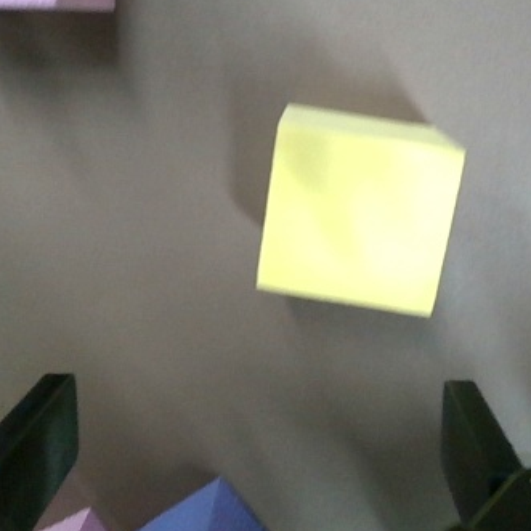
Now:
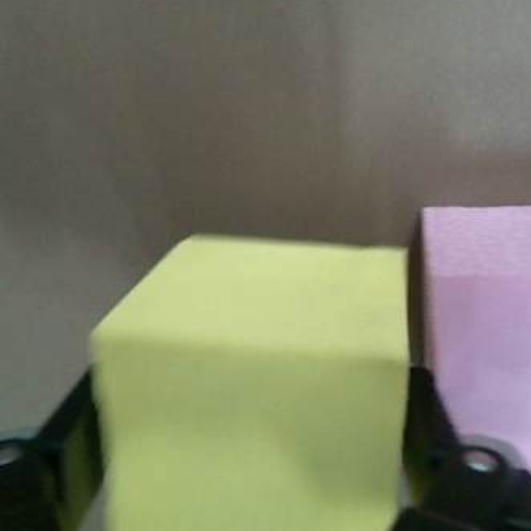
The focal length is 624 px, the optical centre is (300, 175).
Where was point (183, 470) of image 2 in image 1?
out of view
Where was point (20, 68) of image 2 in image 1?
out of view
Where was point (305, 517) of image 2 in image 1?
out of view
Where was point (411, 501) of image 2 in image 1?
on the gripper
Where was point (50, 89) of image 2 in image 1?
out of view
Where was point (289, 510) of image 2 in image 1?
out of view
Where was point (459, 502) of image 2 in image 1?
on the gripper
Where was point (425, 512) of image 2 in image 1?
on the gripper
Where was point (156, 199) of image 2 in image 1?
out of view
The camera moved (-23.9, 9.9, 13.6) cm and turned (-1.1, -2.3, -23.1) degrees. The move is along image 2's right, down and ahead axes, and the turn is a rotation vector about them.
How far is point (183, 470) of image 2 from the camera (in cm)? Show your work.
Match in image 1: out of view, so can't triangulate
Depth: about 12.5 cm
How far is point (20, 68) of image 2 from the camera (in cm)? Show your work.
Match in image 1: out of view, so can't triangulate
Depth: about 20.3 cm
